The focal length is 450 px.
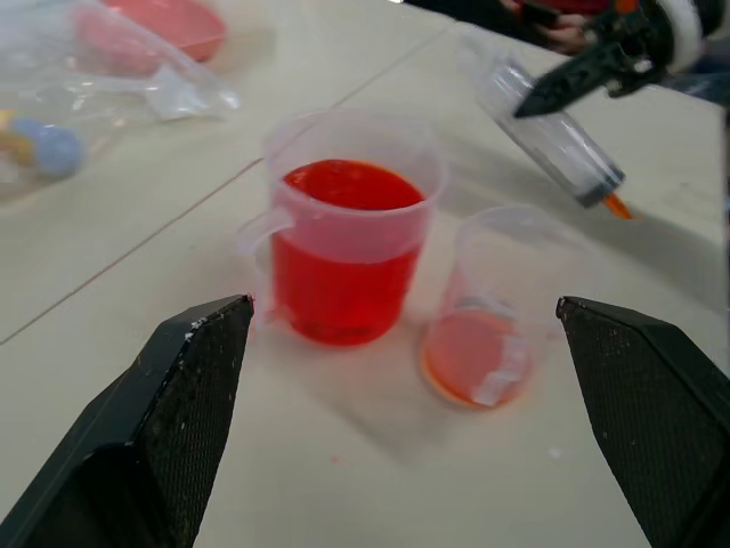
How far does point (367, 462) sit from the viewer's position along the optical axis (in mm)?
220

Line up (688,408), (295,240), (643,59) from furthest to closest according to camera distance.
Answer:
(643,59)
(295,240)
(688,408)

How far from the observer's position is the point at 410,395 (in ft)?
0.814

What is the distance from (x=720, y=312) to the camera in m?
0.319

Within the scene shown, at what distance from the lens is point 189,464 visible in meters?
0.067

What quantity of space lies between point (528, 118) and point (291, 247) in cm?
18.8

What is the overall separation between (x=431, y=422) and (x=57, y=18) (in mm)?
449

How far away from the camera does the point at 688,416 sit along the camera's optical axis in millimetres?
62

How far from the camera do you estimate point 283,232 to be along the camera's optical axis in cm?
20.9

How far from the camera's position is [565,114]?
11.56 inches

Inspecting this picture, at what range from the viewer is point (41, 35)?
378mm

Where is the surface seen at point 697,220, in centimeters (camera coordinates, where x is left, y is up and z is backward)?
(-29.9, 4.9, -39.7)

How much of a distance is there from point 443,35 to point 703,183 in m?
0.391

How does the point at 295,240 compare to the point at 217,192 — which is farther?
the point at 217,192

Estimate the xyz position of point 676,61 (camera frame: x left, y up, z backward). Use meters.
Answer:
(-0.198, 0.135, -0.279)

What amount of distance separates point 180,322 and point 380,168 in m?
0.185

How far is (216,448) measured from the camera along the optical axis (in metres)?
0.075

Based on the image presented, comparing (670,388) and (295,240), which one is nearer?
(670,388)

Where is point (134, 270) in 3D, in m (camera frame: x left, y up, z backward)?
(0.144, 0.003, -0.280)

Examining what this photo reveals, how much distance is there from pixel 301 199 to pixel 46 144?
0.234 metres

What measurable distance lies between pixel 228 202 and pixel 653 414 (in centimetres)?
31.4

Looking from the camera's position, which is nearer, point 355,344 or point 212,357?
point 212,357

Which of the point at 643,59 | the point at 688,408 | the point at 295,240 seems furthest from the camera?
the point at 643,59
